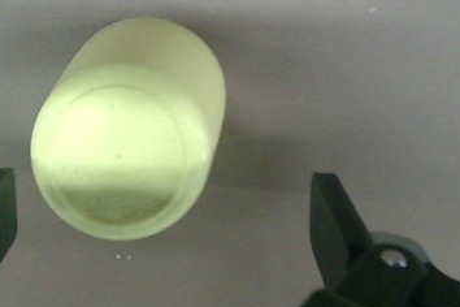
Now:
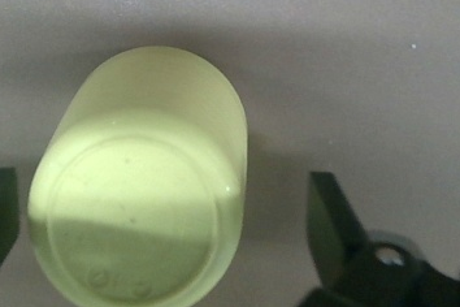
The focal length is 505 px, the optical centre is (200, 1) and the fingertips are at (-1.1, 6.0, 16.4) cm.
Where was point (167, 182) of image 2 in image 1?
[145, 123]
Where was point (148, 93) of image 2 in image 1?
[131, 52]
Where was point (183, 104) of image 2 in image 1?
[162, 62]
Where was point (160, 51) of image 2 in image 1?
[146, 20]
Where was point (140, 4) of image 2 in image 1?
out of view
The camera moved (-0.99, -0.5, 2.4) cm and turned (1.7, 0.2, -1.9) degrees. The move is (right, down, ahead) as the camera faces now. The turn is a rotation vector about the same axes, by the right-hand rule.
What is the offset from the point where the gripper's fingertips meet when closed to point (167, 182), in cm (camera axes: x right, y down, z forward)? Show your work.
In image 1: (145, 123)
Lens distortion: small
Corrected for the turn = (145, 123) rotated by (-1.7, -0.2, 1.9) degrees = (138, 137)
Shift in y = 137 − 182 = -45 px
Pixels from centre = 137 − 1 = 136 px
Depth = (focal length × move down − pixels from centre × move ahead) / shift = (505 × (-0.5) − 136 × 2.4) / (-45) = (-252.5 − 326.4) / (-45) = -578.9 / (-45) = 12.9 cm
Right of the camera = (x − centre x) × depth / focal length = (167 − 200) × 12.9 / 505 = -0.8 cm
Down from the camera = (y − centre y) × depth / focal length = (182 − 1) × 12.9 / 505 = 4.6 cm
From the fingertips = (right, down, depth) − fingertips = (-0.8, 4.6, 12.9) − (-1.1, 6.0, 16.4) = (0.3, -1.4, -3.5) cm
Would the fingertips close on that exact spot? maybe
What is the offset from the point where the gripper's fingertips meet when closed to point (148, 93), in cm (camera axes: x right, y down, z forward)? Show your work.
In image 1: (131, 52)
Lens distortion: small
Corrected for the turn = (131, 52) rotated by (-1.7, -0.2, 1.9) degrees = (127, 65)
Shift in y = 65 − 93 = -28 px
Pixels from centre = 65 − 1 = 64 px
Depth = (focal length × move down − pixels from centre × move ahead) / shift = (505 × (-0.5) − 64 × 2.4) / (-28) = (-252.5 − 153.6) / (-28) = -406.1 / (-28) = 14.5 cm
Right of the camera = (x − centre x) × depth / focal length = (148 − 200) × 14.5 / 505 = -1.5 cm
Down from the camera = (y − centre y) × depth / focal length = (93 − 1) × 14.5 / 505 = 2.6 cm
From the fingertips = (right, down, depth) − fingertips = (-1.5, 2.6, 14.5) − (-1.1, 6.0, 16.4) = (-0.4, -3.4, -1.9) cm
Would the fingertips close on that exact spot? no
